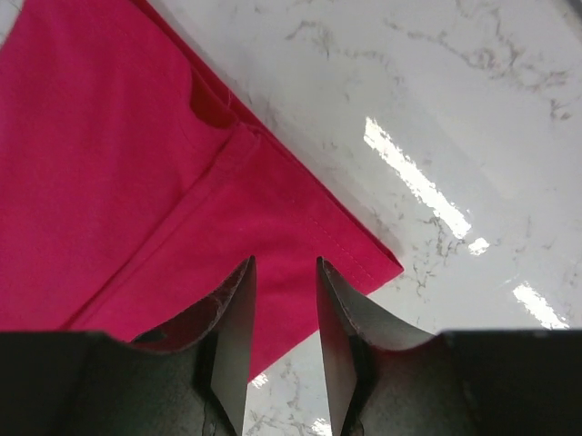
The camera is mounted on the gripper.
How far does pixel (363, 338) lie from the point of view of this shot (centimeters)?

About 7.0 cm from the camera.

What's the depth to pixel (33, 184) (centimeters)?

Estimated at 18.6 cm.

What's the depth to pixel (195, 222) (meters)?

About 0.188 m from the camera.

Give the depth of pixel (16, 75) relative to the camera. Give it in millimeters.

Close to 167 mm.

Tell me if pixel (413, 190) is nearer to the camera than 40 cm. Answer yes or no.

yes

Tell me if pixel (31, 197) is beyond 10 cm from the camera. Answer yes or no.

yes

